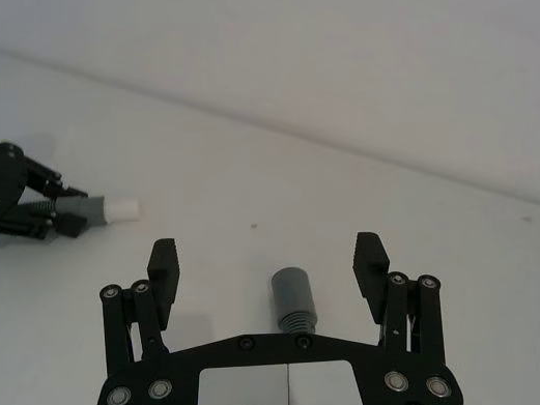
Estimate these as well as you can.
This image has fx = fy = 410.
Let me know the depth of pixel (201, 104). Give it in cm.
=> about 46.8 cm
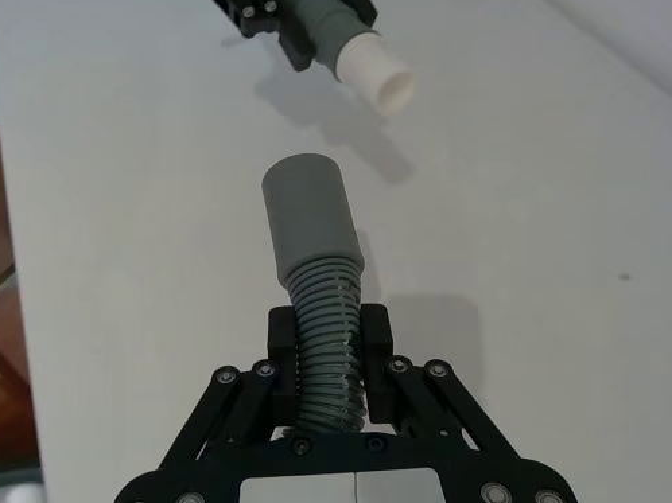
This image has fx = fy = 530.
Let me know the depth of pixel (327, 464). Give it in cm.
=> about 11.3 cm
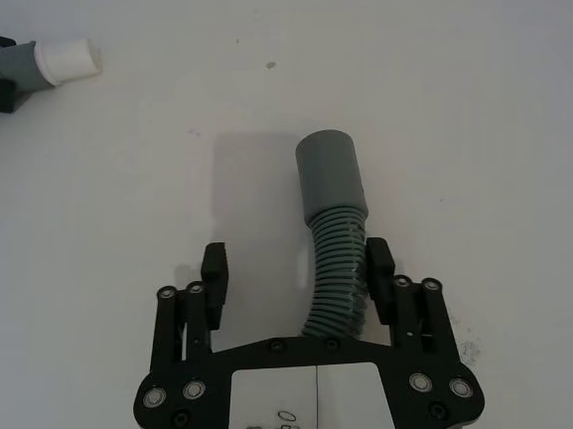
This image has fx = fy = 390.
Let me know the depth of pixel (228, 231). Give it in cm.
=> about 17.5 cm
